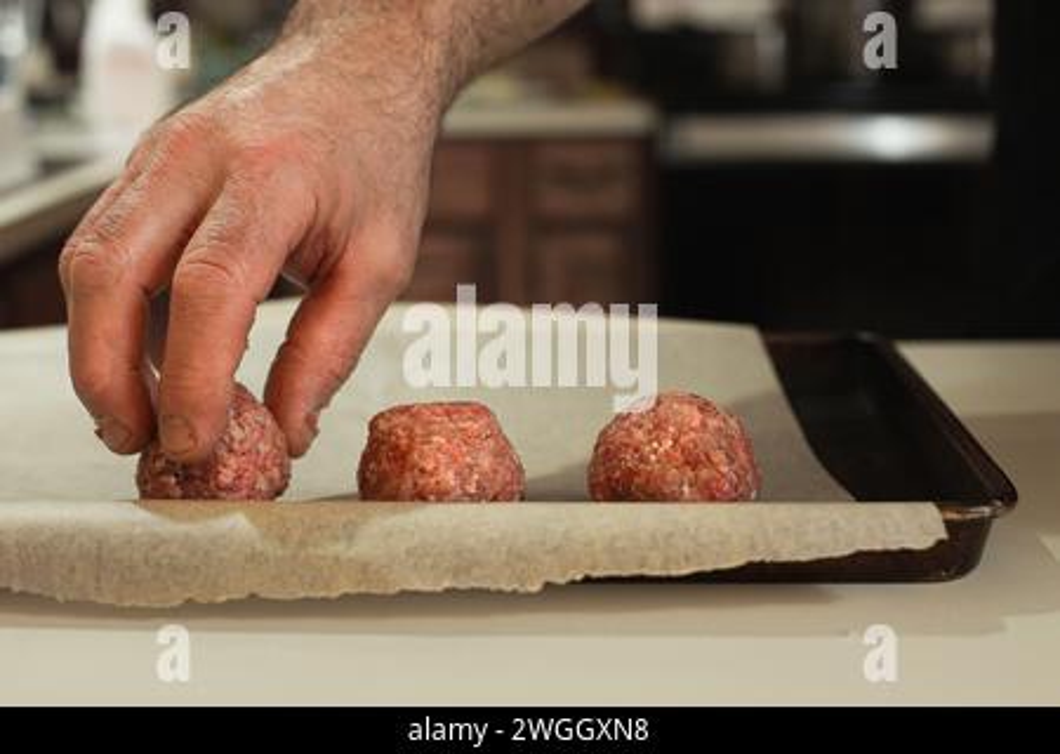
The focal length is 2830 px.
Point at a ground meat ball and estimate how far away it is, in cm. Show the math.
Location: (674, 455)
Edges: (592, 460), (752, 453)
Size in the image = sqrt((752 - 592)^2 + (460 - 453)^2) = 160 px
Real size: about 4.4 cm
Distance from the camera = focal length * real size / size in the image = 2830 * 4.4 / 160 = 77.8 cm
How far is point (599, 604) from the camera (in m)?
0.713
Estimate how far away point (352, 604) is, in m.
0.714
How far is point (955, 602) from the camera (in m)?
0.714
